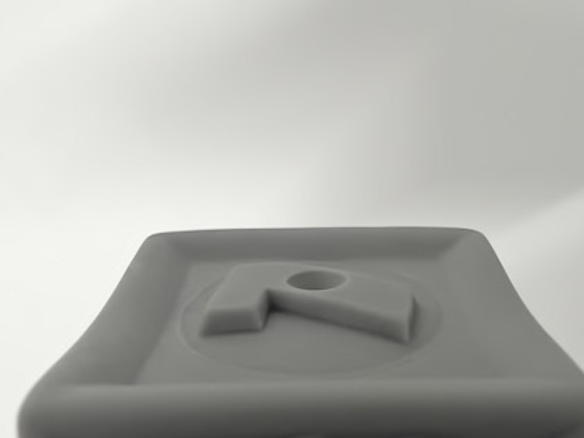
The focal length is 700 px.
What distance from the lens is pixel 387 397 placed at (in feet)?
0.23

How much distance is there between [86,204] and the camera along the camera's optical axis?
0.720 feet

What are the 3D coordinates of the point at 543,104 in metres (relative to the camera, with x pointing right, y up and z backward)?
(0.073, 0.033, -0.202)

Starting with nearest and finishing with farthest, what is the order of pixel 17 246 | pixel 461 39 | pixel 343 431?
1. pixel 343 431
2. pixel 461 39
3. pixel 17 246

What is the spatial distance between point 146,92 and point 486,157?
0.10 metres

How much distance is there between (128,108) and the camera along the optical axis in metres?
0.21

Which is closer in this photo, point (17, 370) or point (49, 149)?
point (49, 149)

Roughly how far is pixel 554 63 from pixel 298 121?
0.07 m

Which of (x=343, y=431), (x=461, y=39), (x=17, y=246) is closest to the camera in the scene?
(x=343, y=431)

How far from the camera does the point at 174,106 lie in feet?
0.69

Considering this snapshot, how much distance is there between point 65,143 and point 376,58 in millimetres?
95

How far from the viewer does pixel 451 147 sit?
20.7 cm

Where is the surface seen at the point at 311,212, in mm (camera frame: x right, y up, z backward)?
(6, 2, -215)

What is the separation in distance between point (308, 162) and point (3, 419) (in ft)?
0.45

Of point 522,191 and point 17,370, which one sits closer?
point 522,191

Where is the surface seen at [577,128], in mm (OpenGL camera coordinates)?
(84, 27, -203)

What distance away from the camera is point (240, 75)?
20.5 cm

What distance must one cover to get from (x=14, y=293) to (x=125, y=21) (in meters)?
0.09

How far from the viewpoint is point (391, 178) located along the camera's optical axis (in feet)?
0.69

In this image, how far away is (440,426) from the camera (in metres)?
0.07

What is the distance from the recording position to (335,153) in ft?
0.69
